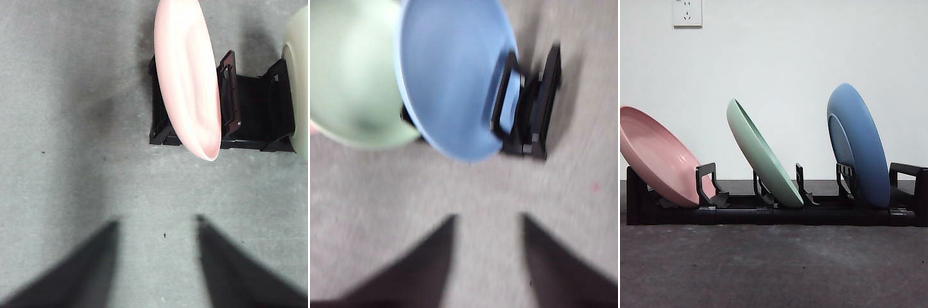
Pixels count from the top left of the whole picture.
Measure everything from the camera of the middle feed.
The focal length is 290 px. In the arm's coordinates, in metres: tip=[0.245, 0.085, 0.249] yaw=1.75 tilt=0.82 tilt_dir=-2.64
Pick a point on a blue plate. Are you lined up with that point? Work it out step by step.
Blue plate: at (452, 77)
Where the gripper would land, going straight down: (551, 255)
Gap right in the picture: about -0.076 m
Gap up in the picture: about 0.172 m
Picture right, in the arm's axes = (cos(yaw), sin(yaw)) = (cos(1.75), sin(1.75)) = (-0.178, 0.984)
Picture up, in the arm's axes = (-sin(yaw), cos(yaw)) = (-0.984, -0.178)
Move = gap right * picture right + gap up * picture up = -0.076 * (-0.178, 0.984) + 0.172 * (-0.984, -0.178) = (-0.156, -0.105) m
Target = tip + move = (0.245, 0.085) + (-0.156, -0.105) = (0.089, -0.020) m
Distance to move = sqrt((-0.156)^2 + (-0.105)^2) = 0.188 m
Lined up (within 0.02 m)? 0.188 >= 0.02, so no
